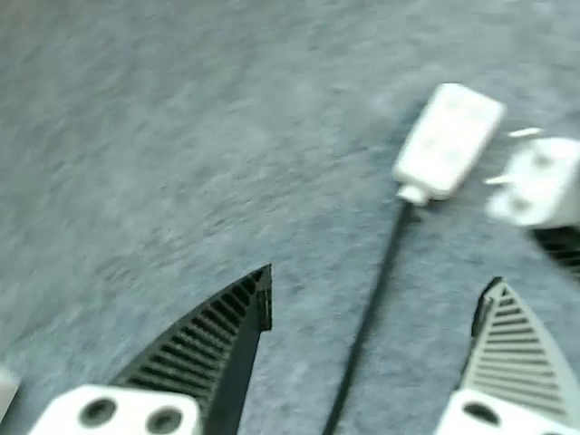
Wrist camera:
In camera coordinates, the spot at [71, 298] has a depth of 0.24m.
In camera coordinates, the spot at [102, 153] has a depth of 0.25m.
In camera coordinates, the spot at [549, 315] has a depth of 0.18m.
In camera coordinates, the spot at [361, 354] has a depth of 0.20m.
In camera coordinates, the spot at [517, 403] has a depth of 0.08m.
